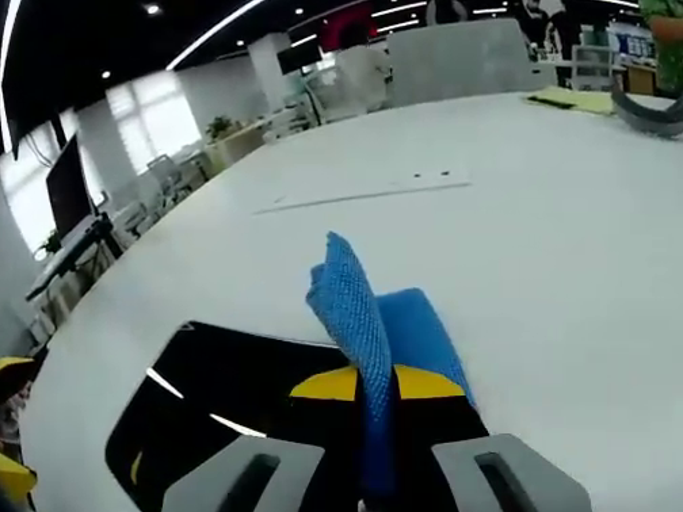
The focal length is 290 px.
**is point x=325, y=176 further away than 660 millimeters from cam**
no

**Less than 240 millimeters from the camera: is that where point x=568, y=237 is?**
yes

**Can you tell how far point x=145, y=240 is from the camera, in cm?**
Approximately 55.0 centimeters.

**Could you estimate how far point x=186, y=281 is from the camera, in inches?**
12.0 inches from the camera.

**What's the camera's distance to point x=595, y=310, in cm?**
It's roughly 11.0 centimeters from the lens.

